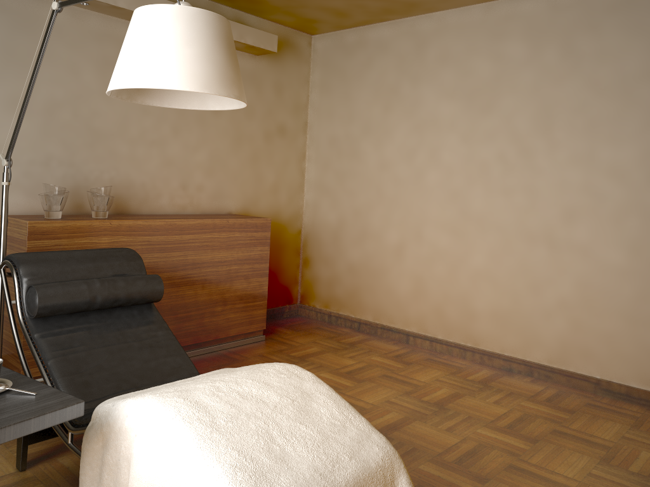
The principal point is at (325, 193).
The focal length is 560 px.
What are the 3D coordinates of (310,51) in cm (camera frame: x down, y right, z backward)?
(-125, -13, -494)

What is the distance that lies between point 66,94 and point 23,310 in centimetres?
159

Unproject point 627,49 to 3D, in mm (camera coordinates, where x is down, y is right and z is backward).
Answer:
(-836, 1762, -3265)

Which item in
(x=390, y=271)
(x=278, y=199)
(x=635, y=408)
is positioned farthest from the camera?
(x=278, y=199)

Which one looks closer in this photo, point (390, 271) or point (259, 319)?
point (259, 319)

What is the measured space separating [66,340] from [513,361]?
2.73 m

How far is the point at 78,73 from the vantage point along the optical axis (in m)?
3.44

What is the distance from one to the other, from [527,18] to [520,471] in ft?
8.88

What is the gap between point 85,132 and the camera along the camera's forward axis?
11.4 feet

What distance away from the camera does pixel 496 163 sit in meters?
3.78

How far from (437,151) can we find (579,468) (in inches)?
89.1

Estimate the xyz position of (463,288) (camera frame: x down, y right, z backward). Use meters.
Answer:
(0.67, 0.97, -3.93)

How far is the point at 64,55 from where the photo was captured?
337cm

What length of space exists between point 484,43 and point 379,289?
1983 millimetres

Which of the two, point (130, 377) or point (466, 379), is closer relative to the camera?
point (130, 377)

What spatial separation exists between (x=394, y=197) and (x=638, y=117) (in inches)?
68.6

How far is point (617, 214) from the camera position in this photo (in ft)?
10.8

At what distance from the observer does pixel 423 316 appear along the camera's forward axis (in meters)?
4.13

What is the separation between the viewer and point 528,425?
9.25 ft

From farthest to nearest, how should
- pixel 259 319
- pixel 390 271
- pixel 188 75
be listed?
pixel 390 271, pixel 259 319, pixel 188 75

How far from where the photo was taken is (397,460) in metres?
1.69

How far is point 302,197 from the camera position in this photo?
4953 millimetres

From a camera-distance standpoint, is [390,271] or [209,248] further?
[390,271]
